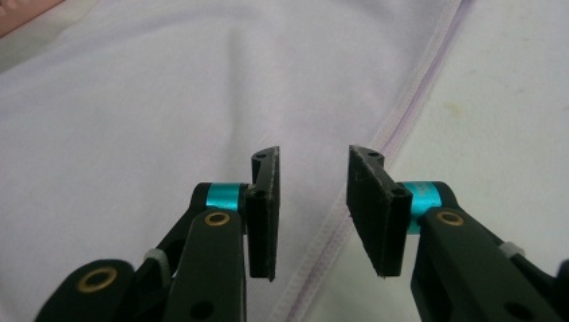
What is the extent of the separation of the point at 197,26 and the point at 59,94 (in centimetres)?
13.5

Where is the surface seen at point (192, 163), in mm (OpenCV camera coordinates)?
(-55, 1, 175)

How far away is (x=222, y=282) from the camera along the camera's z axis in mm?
52

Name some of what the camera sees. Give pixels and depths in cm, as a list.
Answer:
- stitched hem (403,121): 16.1 cm

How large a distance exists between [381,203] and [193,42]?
23.8 cm

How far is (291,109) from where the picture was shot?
184mm

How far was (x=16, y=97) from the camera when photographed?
265 millimetres

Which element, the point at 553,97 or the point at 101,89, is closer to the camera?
the point at 553,97

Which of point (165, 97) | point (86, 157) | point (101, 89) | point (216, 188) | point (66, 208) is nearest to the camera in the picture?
point (216, 188)

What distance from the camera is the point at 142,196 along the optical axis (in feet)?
0.55

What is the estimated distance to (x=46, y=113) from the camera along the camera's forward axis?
9.43 inches

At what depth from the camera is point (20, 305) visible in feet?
0.47

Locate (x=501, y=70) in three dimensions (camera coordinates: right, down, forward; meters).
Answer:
(0.126, -0.052, 0.168)

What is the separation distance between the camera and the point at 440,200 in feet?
0.25

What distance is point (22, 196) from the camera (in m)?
0.19

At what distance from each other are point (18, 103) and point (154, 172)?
186mm

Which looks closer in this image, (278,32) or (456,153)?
(456,153)

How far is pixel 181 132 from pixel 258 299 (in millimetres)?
118
